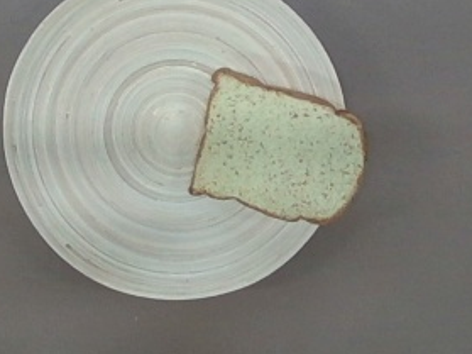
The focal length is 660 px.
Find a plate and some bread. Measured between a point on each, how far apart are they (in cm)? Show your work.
Plate: at (110, 85), depth ≈ 58.3 cm
Bread: at (283, 153), depth ≈ 55.8 cm
Difference in the image plane ≈ 16.1 cm
Depth difference = 58.3 - 55.8 = 2.5 cm
Distance = sqrt(difference in the image plane^2 + depth difference^2) = sqrt(16.1^2 + 2.5^2) = 16.3 cm
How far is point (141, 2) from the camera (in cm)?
55.2
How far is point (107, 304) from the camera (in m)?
0.648
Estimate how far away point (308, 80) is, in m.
0.557
